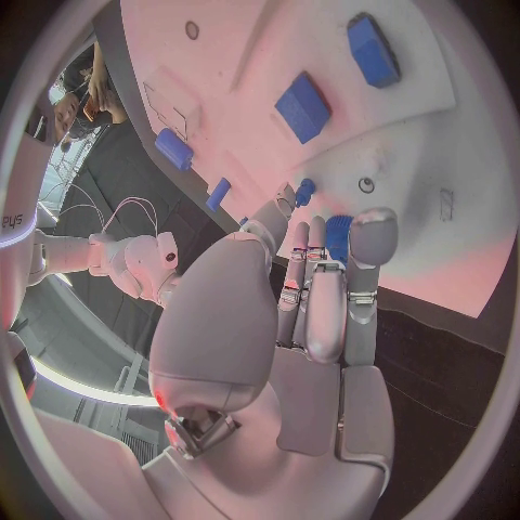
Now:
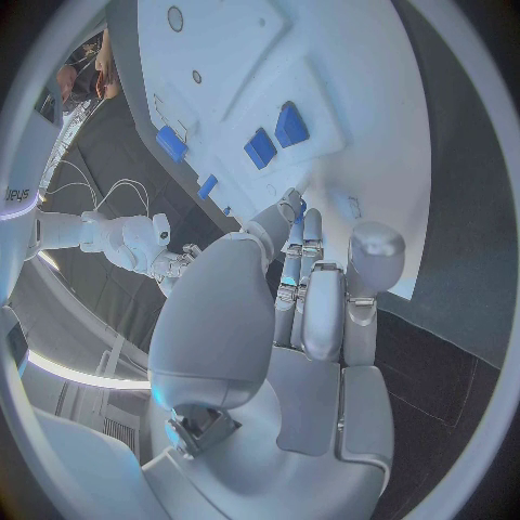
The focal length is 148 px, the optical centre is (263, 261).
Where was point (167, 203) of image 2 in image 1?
[182, 220]
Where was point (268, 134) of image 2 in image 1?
[316, 82]
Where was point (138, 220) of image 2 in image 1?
[141, 241]
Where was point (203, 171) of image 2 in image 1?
[212, 177]
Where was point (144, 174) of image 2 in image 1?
[156, 193]
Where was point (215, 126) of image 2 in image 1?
[223, 102]
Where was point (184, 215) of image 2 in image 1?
[199, 231]
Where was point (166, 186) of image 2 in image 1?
[179, 204]
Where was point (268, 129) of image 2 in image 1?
[317, 72]
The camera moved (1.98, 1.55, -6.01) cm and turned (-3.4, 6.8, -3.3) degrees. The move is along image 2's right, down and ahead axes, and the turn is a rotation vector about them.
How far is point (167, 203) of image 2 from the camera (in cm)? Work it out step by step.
In image 1: (182, 220)
Lens distortion: too large to triangulate
Depth by eye: about 98.7 cm
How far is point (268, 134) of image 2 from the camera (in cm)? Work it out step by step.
In image 1: (316, 82)
Lens distortion: too large to triangulate
Depth by eye: about 10.7 cm
